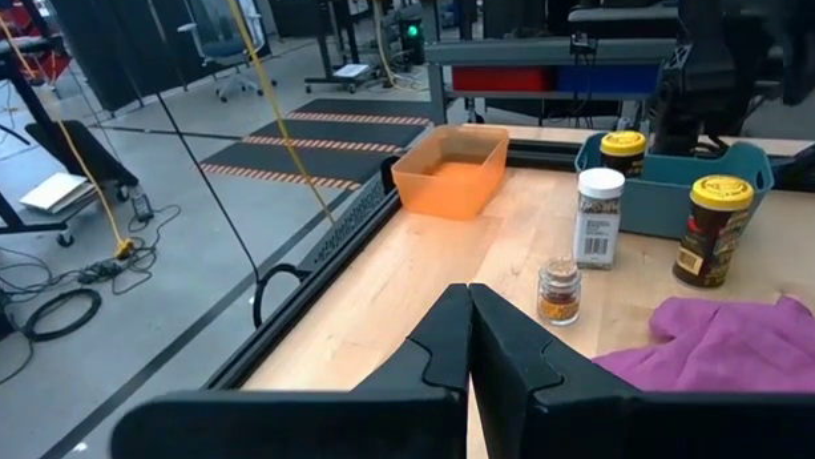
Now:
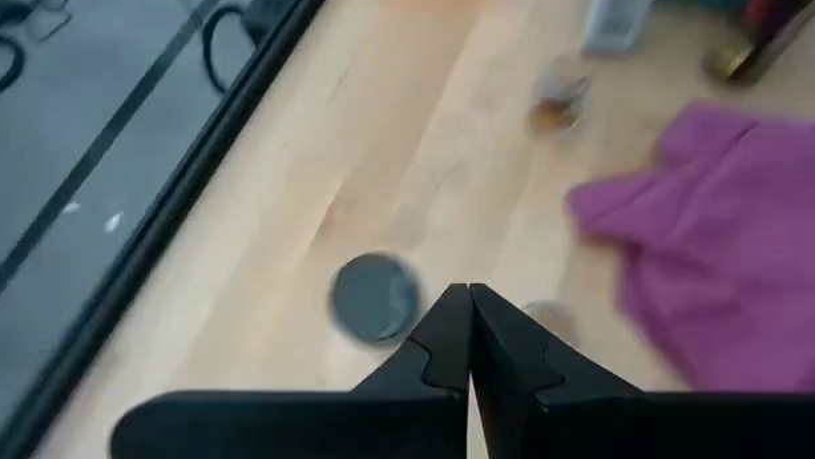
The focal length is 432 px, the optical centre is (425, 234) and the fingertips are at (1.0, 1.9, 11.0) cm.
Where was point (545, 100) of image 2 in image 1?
[552, 293]
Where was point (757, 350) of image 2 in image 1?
out of view
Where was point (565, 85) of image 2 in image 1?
[562, 279]
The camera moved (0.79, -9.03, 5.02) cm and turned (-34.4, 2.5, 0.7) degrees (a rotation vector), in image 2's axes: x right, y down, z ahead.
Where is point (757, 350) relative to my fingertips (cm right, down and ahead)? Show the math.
In image 1: out of view, so can't triangulate
Estimated depth ~ 26.7 cm
Right of the camera ~ 20.8 cm
Down from the camera ~ 7.3 cm
Offset = (right, down, depth) - fingertips = (20.8, 7.3, 26.7) - (1.0, 1.9, 11.0) = (19.8, 5.4, 15.7) cm
Between the fingers? no
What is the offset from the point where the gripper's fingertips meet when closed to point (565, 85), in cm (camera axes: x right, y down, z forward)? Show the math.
In image 1: (562, 279)
Lens distortion: small
Without the rotation = (562, 279) rotated by (34.4, -2.5, -0.7) degrees = (556, -1)
Parallax in y = -1 - 85 = -86 px
Pixels from centre = -1 - 234 = -235 px
Depth = (focal length * move down - pixels from centre * move ahead) / parallax = (432 * (-9.03) - (-235) * 5.02) / (-86) = (-3900.96 - (-1179.7)) / (-86) = -2721.26 / (-86) = 31.6 cm
Right of the camera ~ 10.4 cm
Down from the camera ~ -10.9 cm
Offset = (right, down, depth) - fingertips = (10.4, -10.9, 31.6) - (1.0, 1.9, 11.0) = (9.4, -12.8, 20.6) cm
Between the fingers? no
